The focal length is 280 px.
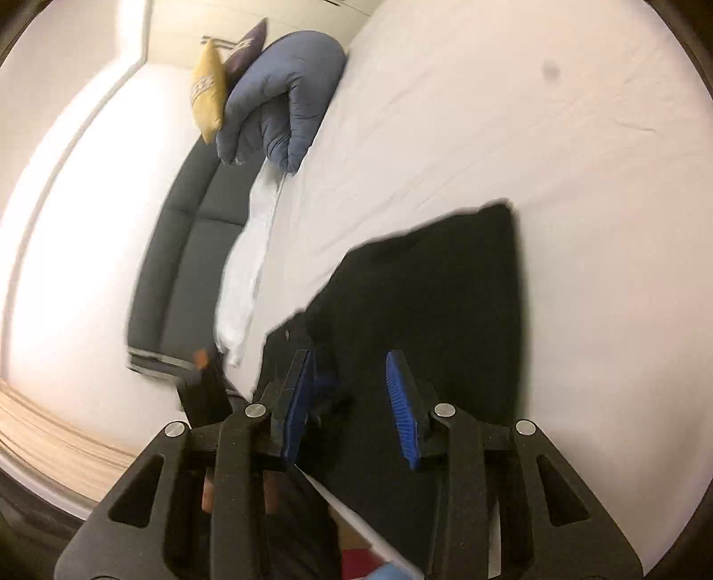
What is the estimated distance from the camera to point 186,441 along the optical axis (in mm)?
61

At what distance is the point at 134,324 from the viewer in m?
1.564

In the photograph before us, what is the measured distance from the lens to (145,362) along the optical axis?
1587mm

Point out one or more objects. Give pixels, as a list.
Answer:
- yellow pillow (207, 89)
- pants (446, 304)
- blue-grey duvet (285, 98)
- dark sofa (187, 259)

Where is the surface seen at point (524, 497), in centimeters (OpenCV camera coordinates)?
(4.4, 5.1, 4.5)

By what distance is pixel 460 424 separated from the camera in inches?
3.00

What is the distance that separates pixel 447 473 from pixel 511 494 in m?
0.023

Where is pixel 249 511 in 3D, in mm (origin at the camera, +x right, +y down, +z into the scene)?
(-21, 44, 41)

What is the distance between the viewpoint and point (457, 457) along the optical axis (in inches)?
2.42

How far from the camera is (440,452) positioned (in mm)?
68

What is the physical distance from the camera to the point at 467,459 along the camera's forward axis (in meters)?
0.060

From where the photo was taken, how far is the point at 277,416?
0.075m
